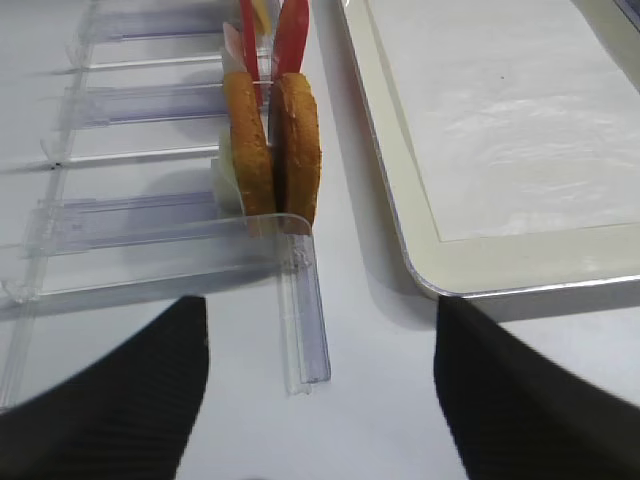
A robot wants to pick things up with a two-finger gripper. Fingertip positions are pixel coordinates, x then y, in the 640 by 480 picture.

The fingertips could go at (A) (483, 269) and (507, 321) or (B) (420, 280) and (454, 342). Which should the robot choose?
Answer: A

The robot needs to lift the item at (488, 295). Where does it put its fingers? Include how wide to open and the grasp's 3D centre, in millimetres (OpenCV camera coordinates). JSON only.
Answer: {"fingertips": [[489, 275], [503, 317]], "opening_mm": 29, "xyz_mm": [108, 49, 304]}

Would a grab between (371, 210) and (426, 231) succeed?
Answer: No

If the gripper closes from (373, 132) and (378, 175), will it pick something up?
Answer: No

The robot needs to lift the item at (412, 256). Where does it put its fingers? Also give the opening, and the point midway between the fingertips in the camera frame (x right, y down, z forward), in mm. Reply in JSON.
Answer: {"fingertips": [[353, 158], [398, 148]], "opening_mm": 36, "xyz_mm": [41, -48, 367]}

